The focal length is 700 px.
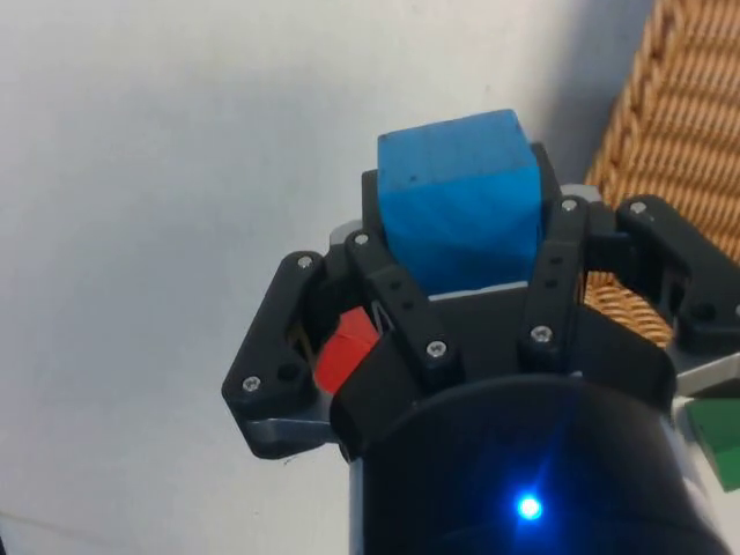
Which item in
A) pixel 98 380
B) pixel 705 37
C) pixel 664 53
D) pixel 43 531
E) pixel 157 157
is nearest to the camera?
pixel 664 53

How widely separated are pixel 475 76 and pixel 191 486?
0.376m

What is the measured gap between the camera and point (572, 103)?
15.09 inches

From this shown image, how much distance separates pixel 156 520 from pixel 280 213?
30.7 centimetres

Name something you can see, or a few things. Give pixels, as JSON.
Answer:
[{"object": "blue cube", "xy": [460, 206]}]

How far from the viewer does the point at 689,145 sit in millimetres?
384

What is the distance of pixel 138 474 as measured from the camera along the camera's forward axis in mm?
541

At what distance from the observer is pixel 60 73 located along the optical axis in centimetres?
36.1

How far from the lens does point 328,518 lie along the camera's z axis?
0.587m

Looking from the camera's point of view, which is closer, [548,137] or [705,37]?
[705,37]

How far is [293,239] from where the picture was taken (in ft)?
1.394

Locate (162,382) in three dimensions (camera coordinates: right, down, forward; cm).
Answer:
(-14.5, 6.4, 48.7)

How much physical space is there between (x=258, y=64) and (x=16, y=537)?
1.464 ft

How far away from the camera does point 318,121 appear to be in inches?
15.05

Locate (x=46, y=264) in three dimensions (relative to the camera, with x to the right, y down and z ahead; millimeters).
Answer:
(-196, -15, 427)

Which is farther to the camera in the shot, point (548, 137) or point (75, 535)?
point (75, 535)

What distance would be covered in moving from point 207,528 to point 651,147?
445 millimetres

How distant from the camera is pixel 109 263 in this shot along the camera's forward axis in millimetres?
429
